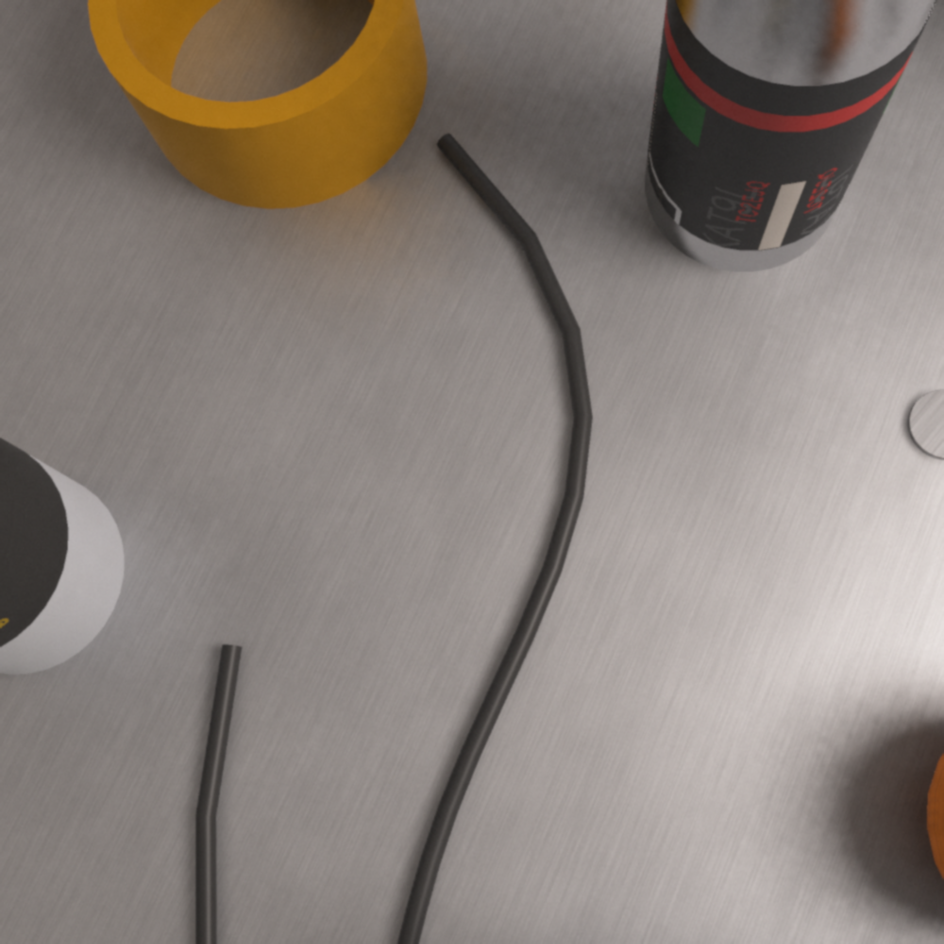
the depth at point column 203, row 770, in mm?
Roughly 324mm.

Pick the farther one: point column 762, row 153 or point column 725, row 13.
Point column 762, row 153, I'd say.

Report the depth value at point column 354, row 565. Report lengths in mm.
Point column 354, row 565 sits about 340mm away.

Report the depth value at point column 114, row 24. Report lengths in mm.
I'd say 335mm.

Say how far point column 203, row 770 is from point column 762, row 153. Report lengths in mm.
219mm

